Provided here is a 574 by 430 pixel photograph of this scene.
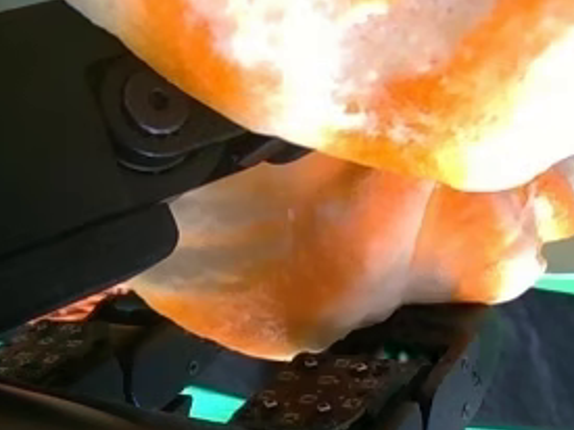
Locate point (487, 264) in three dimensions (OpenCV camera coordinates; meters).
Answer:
(0.029, 0.007, 0.117)

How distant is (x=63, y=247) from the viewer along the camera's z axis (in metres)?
0.078

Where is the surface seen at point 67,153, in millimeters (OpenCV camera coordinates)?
(-21, -6, 78)

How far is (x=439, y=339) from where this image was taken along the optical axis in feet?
0.384

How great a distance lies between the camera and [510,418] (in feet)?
3.108

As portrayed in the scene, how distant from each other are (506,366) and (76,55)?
944 mm

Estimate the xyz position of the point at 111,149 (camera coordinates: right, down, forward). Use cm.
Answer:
(-1.7, -0.6, 8.0)

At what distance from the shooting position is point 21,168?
0.076 meters

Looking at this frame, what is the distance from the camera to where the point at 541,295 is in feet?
3.231

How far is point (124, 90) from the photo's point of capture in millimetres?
79

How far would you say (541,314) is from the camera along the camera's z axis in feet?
3.223

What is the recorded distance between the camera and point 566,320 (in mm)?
990

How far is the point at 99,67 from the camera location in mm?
80
